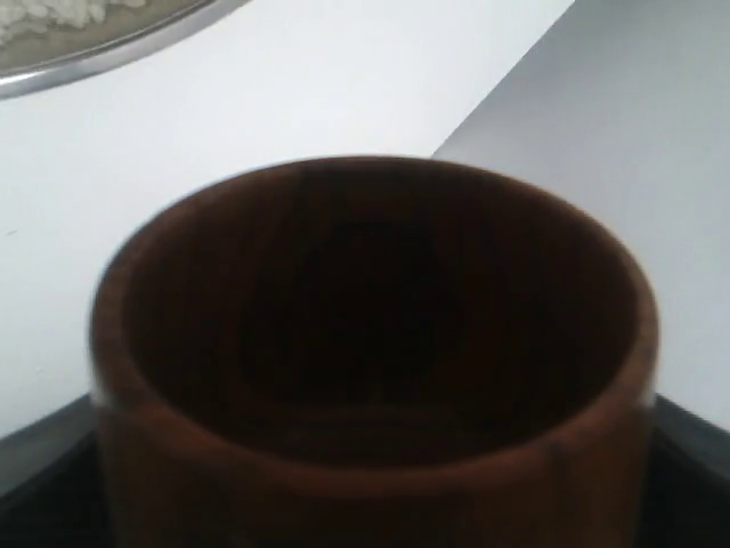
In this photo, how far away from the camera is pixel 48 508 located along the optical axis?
0.071m

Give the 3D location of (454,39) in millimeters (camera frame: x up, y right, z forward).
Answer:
(125, 54, 334)

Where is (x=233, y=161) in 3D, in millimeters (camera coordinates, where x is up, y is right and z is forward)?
(48, -70, 301)

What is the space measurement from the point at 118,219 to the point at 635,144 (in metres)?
0.332

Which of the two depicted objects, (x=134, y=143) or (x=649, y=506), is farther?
(x=134, y=143)

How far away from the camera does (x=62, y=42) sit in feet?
0.442

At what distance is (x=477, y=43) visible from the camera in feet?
1.172

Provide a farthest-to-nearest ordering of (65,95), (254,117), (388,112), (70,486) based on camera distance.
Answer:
(388,112) → (254,117) → (65,95) → (70,486)

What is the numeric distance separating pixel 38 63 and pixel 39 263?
0.172 m

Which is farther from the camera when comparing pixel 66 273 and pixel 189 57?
pixel 66 273

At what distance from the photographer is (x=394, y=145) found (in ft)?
1.375

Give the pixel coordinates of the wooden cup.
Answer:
(376, 344)

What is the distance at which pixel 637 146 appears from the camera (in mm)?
389

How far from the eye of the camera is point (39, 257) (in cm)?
27.3

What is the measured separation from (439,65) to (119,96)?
8.13 inches

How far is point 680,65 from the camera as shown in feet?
1.202

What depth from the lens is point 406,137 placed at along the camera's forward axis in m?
0.420
